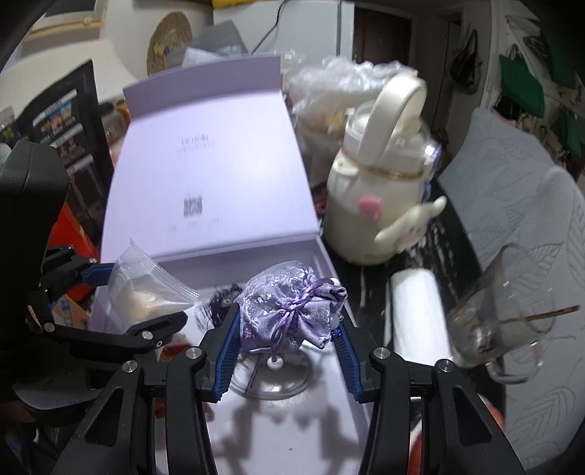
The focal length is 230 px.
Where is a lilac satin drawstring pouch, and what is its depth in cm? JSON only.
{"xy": [287, 306], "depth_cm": 9.7}
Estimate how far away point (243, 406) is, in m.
0.15
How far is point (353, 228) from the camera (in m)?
0.20
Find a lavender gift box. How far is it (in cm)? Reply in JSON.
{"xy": [210, 190], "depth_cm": 19.9}
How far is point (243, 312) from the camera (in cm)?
10.5
